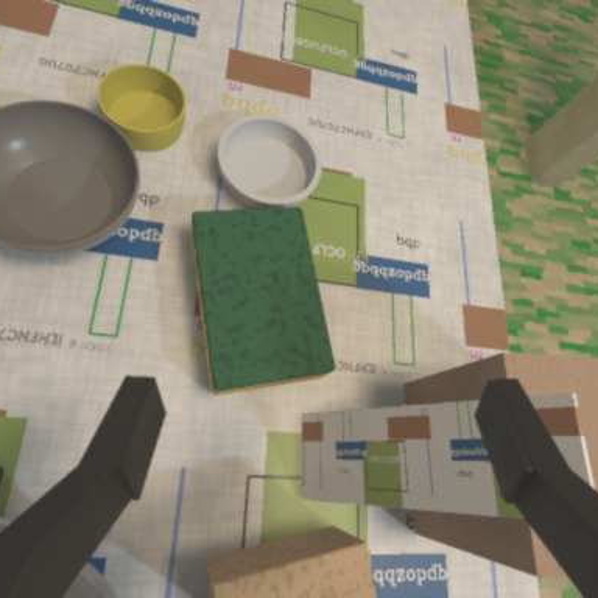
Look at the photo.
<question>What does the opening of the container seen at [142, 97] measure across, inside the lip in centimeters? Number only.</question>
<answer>4.7</answer>
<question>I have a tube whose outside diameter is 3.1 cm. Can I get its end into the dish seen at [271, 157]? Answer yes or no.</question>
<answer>Yes</answer>
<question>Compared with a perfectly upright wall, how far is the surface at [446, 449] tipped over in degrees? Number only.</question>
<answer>34</answer>
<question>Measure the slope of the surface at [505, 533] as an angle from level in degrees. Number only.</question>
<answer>90</answer>
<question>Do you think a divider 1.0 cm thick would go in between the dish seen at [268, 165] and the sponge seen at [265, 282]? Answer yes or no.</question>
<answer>No</answer>
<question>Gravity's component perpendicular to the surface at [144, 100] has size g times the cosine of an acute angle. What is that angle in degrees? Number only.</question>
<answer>1</answer>
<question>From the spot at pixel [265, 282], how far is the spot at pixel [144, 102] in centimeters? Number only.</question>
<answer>15.2</answer>
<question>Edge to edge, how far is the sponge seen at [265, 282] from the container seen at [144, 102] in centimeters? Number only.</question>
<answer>5.7</answer>
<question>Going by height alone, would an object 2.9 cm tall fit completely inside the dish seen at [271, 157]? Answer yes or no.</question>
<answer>No</answer>
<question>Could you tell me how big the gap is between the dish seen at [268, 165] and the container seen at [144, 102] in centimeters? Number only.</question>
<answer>2.5</answer>
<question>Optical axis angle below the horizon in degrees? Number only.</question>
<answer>66</answer>
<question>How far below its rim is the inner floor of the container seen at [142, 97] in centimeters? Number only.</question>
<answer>1.9</answer>
